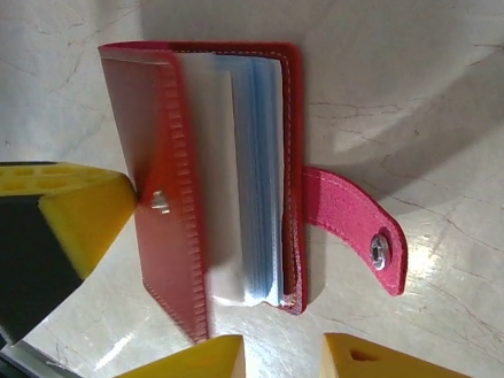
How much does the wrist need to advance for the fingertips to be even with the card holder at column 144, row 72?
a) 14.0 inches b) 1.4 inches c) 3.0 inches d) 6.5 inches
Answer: c
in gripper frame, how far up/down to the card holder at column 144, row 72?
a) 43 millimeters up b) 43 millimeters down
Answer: a
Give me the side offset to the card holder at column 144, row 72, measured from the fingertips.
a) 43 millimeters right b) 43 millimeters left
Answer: b
